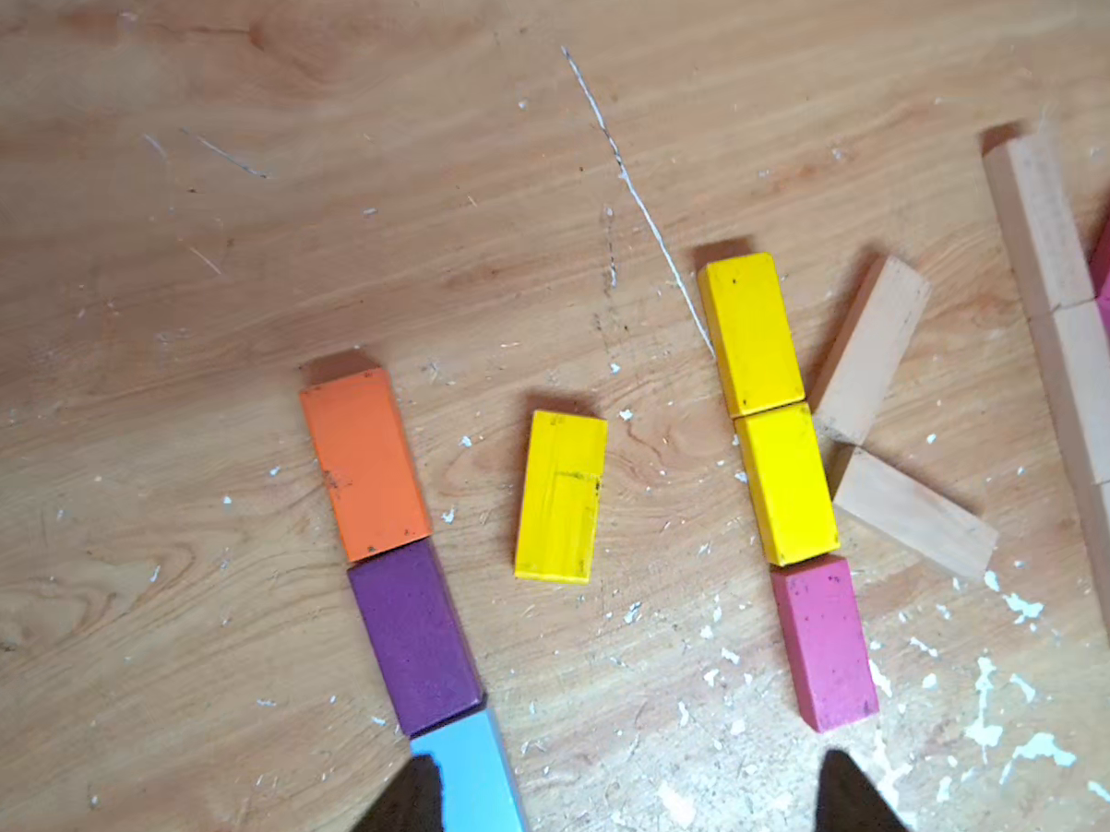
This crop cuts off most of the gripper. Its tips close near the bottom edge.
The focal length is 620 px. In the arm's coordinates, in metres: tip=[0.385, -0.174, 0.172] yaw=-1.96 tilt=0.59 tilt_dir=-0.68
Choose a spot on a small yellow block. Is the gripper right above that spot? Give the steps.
Small yellow block: pixel (566, 457)
Where the gripper would land: (556, 608)
Offset right in the picture ≈ 0.002 m
Offset up in the picture ≈ 0.055 m
Picture right, in the arm's axes = (cos(yaw), sin(yaw)) = (cos(-1.96), sin(-1.96)) = (-0.379, -0.925)
Picture up, in the arm's axes = (-sin(yaw), cos(yaw)) = (0.925, -0.379)
Move = offset right × picture right + offset up × picture up = 0.002 × (-0.379, -0.925) + 0.055 × (0.925, -0.379) = (0.050, -0.023) m
Target = tip + move = (0.385, -0.174) + (0.050, -0.023) = (0.435, -0.197) m
Distance to move = √(0.050² + (-0.023)²) = 0.055 m
Lined up (within 0.02 m)? 0.055 ≥ 0.02, so no
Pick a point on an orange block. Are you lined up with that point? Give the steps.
Orange block: pixel (351, 407)
Where the gripper would land: (556, 608)
Offset right in the picture ≈ -0.075 m
Offset up in the picture ≈ 0.071 m
Picture right, in the arm's axes = (cos(yaw), sin(yaw)) = (cos(-1.96), sin(-1.96)) = (-0.379, -0.925)
Picture up, in the arm's axes = (-sin(yaw), cos(yaw)) = (0.925, -0.379)
Move = offset right × picture right + offset up × picture up = -0.075 × (-0.379, -0.925) + 0.071 × (0.925, -0.379) = (0.094, 0.042) m
Target = tip + move = (0.385, -0.174) + (0.094, 0.042) = (0.479, -0.132) m
Distance to move = √(0.094² + 0.042²) = 0.103 m
Lined up (within 0.02 m)? 0.103 ≥ 0.02, so no
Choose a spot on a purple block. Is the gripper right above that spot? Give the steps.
Purple block: pixel (406, 610)
Where the gripper would land: (556, 608)
Offset right in the picture ≈ -0.054 m
Offset up in the picture ≈ 0.004 m
Picture right, in the arm's axes = (cos(yaw), sin(yaw)) = (cos(-1.96), sin(-1.96)) = (-0.379, -0.925)
Picture up, in the arm's axes = (-sin(yaw), cos(yaw)) = (0.925, -0.379)
Move = offset right × picture right + offset up × picture up = -0.054 × (-0.379, -0.925) + 0.004 × (0.925, -0.379) = (0.024, 0.048) m
Target = tip + move = (0.385, -0.174) + (0.024, 0.048) = (0.409, -0.126) m
Distance to move = √(0.024² + 0.048²) = 0.054 m
Lined up (within 0.02 m)? 0.054 ≥ 0.02, so no
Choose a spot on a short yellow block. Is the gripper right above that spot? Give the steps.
Short yellow block: pixel (738, 283)
Where the gripper would land: (556, 608)
Offset right in the picture ≈ 0.071 m
Offset up in the picture ≈ 0.121 m
Picture right, in the arm's axes = (cos(yaw), sin(yaw)) = (cos(-1.96), sin(-1.96)) = (-0.379, -0.925)
Picture up, in the arm's axes = (-sin(yaw), cos(yaw)) = (0.925, -0.379)
Move = offset right × picture right + offset up × picture up = 0.071 × (-0.379, -0.925) + 0.121 × (0.925, -0.379) = (0.085, -0.112) m
Target = tip + move = (0.385, -0.174) + (0.085, -0.112) = (0.470, -0.286) m
Distance to move = √(0.085² + (-0.112)²) = 0.141 m
Lined up (within 0.02 m)? 0.141 ≥ 0.02, so no
